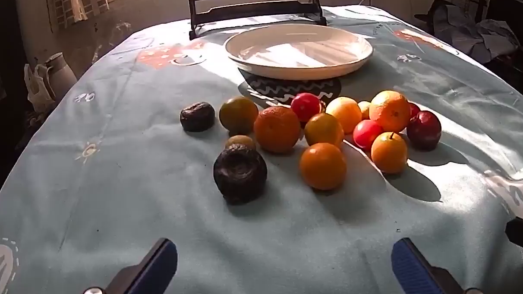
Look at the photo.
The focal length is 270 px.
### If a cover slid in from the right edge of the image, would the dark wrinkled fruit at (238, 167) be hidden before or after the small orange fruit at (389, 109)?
After

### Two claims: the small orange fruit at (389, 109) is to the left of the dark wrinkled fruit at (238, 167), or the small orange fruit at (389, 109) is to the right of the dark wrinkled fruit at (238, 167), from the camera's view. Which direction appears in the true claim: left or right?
Right

